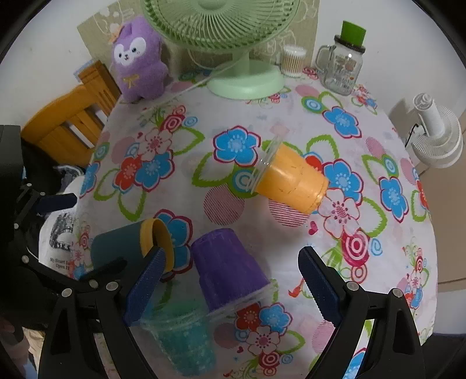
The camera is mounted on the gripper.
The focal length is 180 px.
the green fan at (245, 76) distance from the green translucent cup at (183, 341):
43.7 cm
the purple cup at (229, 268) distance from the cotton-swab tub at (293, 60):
42.9 cm
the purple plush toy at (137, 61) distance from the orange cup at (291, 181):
38.7 cm
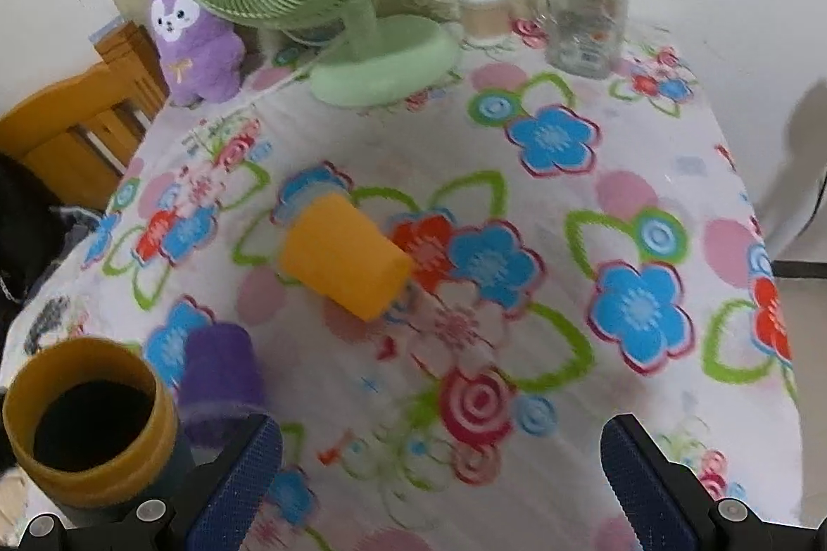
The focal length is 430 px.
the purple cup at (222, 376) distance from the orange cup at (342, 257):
10.7 cm
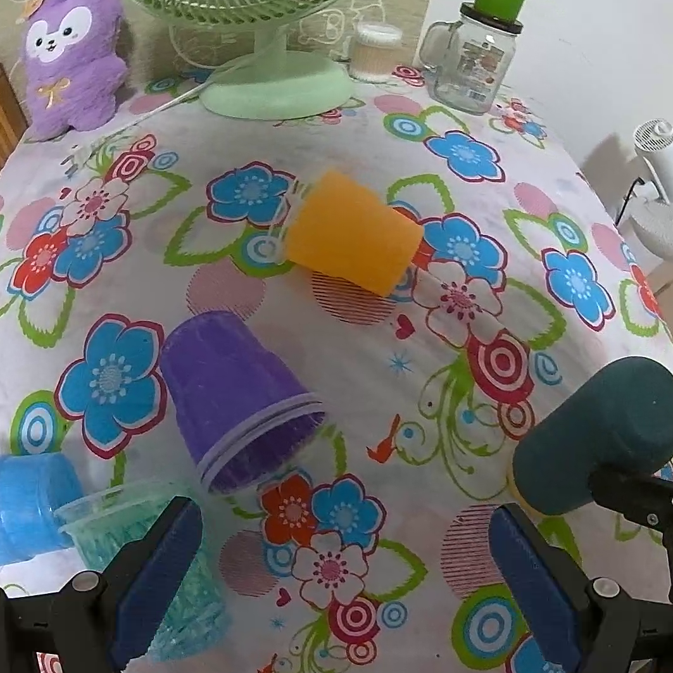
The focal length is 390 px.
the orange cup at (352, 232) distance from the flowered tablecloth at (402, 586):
20.0 cm
